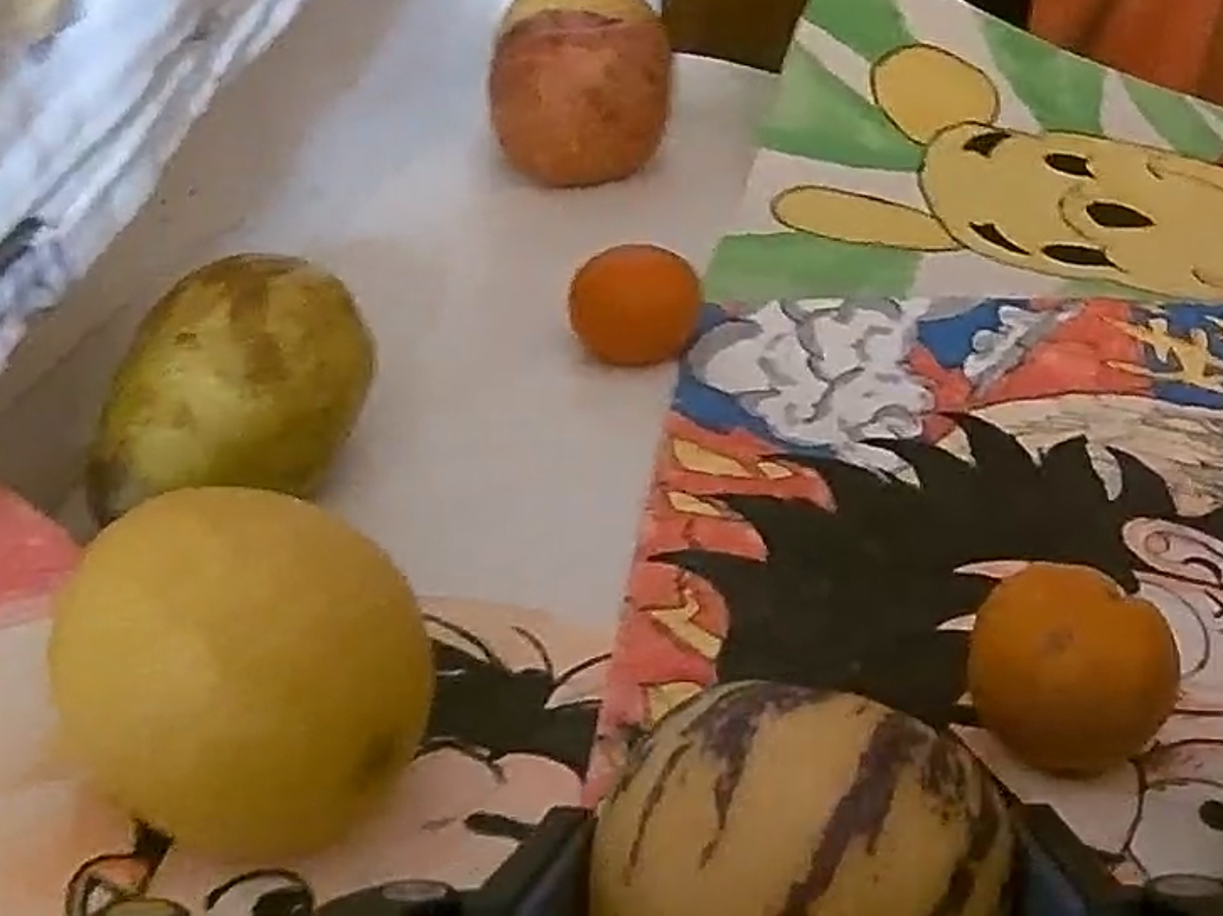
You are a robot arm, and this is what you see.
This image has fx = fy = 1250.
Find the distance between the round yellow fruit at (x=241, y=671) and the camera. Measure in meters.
Its depth is about 0.157 m.
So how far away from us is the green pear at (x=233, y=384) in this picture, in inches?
Close to 8.7 in.
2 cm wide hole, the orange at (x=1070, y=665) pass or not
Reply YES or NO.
NO.
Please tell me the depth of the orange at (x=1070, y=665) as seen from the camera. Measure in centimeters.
About 19.7 cm.
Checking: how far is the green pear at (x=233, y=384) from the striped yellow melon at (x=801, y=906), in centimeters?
Best guess: 16.1 cm.
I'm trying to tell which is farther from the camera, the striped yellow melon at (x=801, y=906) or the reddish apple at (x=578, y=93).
The reddish apple is further.
